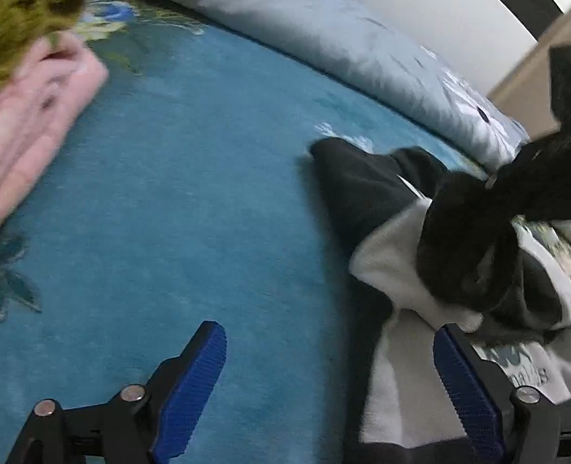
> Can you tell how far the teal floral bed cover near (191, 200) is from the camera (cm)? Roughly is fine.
21 cm.
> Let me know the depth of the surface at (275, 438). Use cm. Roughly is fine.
14 cm.
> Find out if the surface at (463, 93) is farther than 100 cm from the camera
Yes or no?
No.
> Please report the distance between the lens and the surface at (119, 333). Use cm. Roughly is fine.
14 cm.
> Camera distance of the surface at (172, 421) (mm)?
70 mm.
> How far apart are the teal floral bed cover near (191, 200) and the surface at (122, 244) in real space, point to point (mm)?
57 mm.
